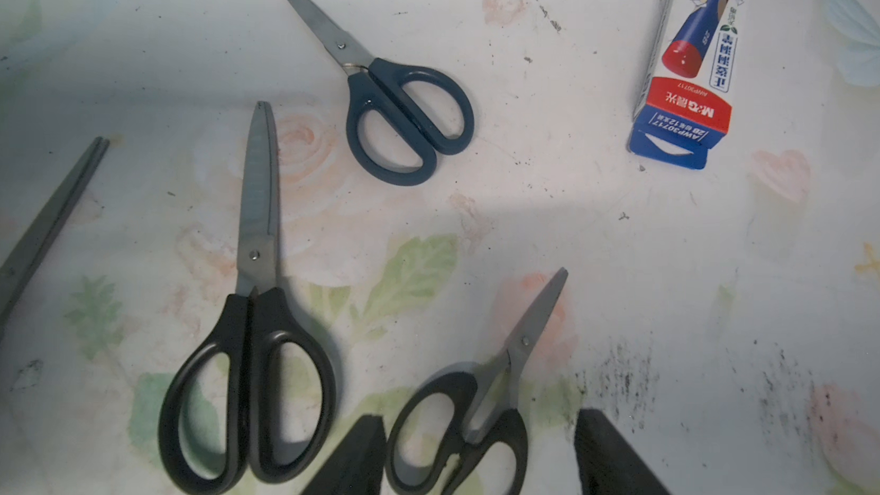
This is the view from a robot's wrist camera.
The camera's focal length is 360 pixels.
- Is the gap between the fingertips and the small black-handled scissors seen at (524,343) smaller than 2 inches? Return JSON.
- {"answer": false}
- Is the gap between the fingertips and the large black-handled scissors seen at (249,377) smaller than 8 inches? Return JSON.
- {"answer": true}
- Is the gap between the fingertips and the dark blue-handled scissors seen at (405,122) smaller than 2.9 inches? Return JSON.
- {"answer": false}
